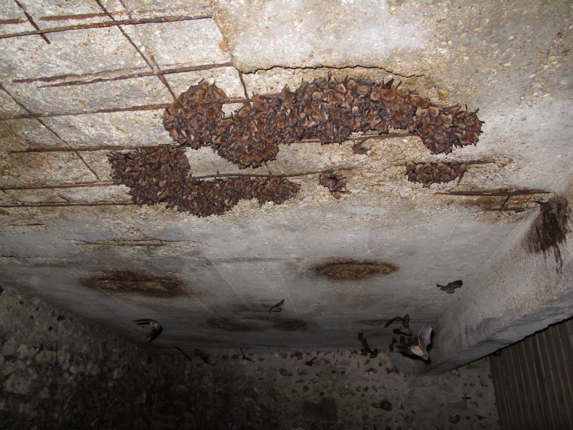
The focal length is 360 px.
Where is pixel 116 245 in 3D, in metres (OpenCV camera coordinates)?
(-1.57, 0.28, 3.35)

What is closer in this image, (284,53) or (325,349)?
(284,53)

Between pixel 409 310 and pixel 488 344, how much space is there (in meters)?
1.15

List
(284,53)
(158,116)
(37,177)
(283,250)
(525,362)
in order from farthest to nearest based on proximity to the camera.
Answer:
(525,362)
(283,250)
(37,177)
(158,116)
(284,53)

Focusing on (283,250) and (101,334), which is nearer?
(283,250)

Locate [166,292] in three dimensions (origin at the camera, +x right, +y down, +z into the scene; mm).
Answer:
(-1433, 925, 4371)

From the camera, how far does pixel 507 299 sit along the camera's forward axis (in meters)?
3.09

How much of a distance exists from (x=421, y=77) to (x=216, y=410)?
752cm

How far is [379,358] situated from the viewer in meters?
7.16

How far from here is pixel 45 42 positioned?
63.3 inches

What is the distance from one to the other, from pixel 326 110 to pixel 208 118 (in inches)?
23.9

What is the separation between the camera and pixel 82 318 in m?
5.57

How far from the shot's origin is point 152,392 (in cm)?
750

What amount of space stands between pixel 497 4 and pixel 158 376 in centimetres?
833

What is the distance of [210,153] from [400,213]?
1477 mm

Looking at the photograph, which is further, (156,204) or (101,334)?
(101,334)

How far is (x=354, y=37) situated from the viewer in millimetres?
1572

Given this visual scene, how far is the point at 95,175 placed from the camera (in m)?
2.49

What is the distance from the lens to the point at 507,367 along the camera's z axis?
19.2ft

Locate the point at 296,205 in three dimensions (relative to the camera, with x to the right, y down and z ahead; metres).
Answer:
(0.07, -0.07, 2.72)

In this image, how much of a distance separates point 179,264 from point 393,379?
5.29 metres

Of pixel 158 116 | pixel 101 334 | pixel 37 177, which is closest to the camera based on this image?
pixel 158 116

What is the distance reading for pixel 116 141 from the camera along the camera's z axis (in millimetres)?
2197
